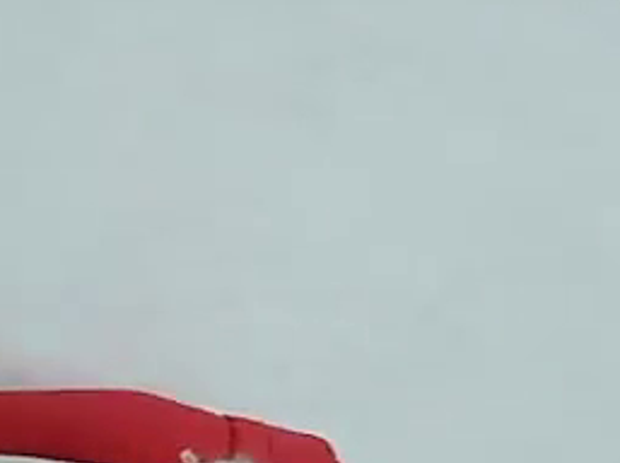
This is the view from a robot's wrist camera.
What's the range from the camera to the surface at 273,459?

203 millimeters

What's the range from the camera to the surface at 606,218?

291 millimeters

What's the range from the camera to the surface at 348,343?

230 millimeters

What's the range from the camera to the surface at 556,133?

297 millimeters

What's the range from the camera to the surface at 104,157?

223 millimeters

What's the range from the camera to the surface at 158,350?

207 millimeters

